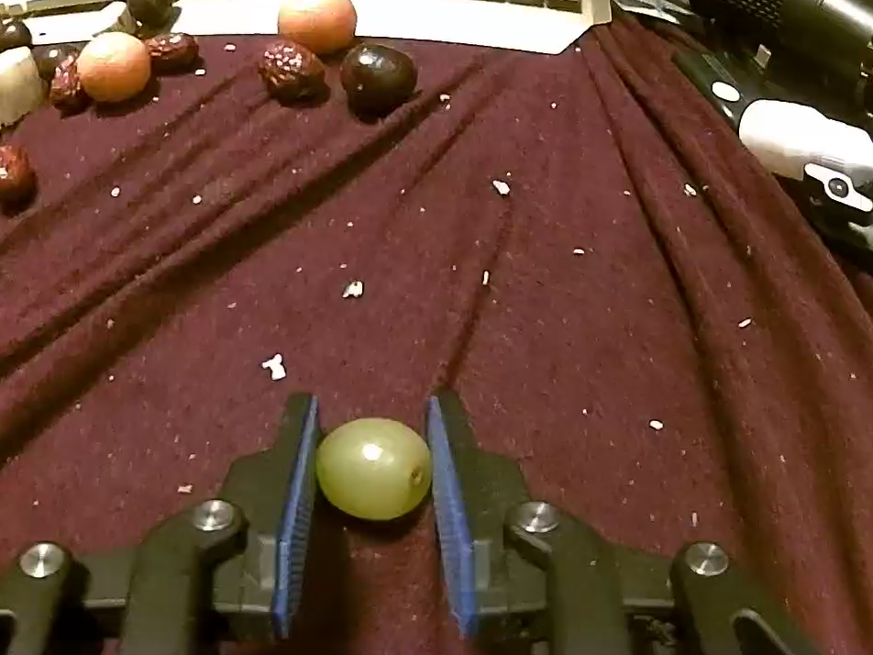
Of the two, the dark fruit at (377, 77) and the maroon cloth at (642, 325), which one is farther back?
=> The dark fruit
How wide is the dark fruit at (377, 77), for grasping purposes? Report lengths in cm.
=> 2.8 cm
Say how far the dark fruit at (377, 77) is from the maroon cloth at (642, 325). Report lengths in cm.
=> 12.2 cm
